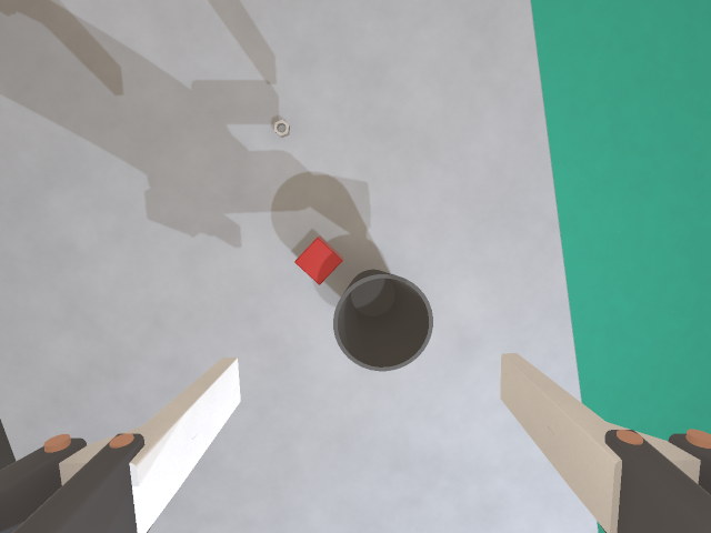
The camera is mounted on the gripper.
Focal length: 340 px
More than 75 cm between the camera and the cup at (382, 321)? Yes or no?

no

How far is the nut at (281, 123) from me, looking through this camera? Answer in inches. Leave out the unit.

12.2

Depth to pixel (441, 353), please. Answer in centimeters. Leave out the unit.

34.7

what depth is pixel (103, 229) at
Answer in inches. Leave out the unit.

12.7

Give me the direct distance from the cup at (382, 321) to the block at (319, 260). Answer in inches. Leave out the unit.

3.3

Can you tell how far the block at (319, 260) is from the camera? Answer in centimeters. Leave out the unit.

30.1

